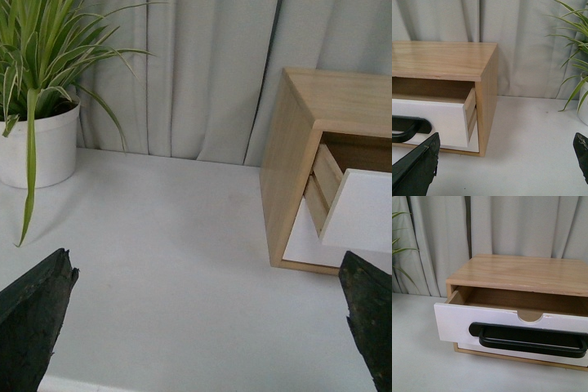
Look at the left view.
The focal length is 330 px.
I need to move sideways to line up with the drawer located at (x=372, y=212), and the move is 16 cm to the right.
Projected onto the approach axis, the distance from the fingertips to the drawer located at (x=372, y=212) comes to 16 cm.
